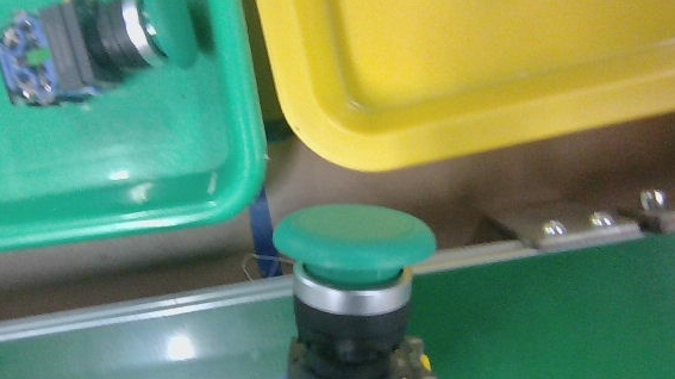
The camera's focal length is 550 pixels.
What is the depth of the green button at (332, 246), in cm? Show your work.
Actual size ≈ 3.8 cm
Edge pixels: (276, 246), (435, 246)
Size in pixels = 435 - 276 = 159 px
Distance from the camera = focal length * actual size / size in pixels = 550 * 3.8 / 159 = 13.1 cm
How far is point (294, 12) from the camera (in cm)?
21.1
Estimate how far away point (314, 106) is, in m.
0.215
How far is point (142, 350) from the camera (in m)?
0.196
